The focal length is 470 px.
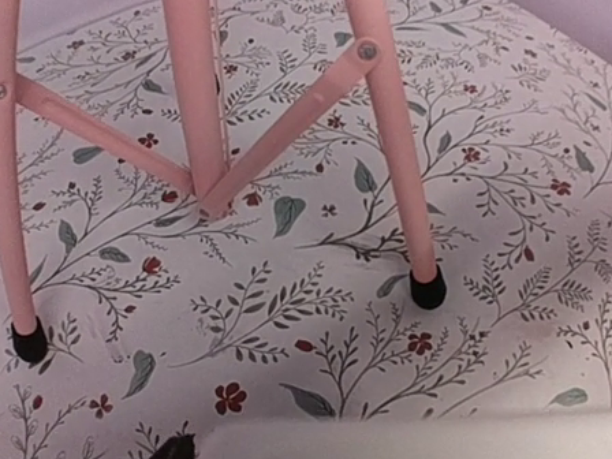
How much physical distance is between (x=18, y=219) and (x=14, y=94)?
0.182 ft

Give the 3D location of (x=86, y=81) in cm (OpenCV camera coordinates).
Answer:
(-20.1, -13.3, 37.9)

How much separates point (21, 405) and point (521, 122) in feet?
1.371

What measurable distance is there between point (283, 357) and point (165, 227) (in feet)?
0.367

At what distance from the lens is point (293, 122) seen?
177 millimetres

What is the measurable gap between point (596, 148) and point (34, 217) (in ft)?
1.482

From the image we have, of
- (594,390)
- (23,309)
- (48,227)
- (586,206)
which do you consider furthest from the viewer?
(586,206)

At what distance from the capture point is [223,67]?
0.390 metres

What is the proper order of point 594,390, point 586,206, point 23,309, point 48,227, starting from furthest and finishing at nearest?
point 586,206 → point 48,227 → point 594,390 → point 23,309

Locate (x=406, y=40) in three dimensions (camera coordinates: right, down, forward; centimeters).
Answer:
(9.9, -19.1, 43.5)

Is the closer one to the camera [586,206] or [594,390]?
[594,390]

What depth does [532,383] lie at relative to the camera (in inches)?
8.93

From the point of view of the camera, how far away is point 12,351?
22.7 centimetres

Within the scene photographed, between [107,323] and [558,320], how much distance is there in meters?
0.264

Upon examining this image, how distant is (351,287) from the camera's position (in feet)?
0.862

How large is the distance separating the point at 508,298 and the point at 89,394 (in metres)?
0.244

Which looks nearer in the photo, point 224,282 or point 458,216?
point 224,282

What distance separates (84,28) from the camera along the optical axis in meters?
0.438

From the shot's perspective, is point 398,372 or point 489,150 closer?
point 398,372

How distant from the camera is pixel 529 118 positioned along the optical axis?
1.208 ft

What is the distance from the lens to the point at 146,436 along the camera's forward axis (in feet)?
0.677

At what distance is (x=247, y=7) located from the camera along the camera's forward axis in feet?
1.522

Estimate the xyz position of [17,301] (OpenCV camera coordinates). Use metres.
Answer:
(-0.139, 0.034, 0.193)
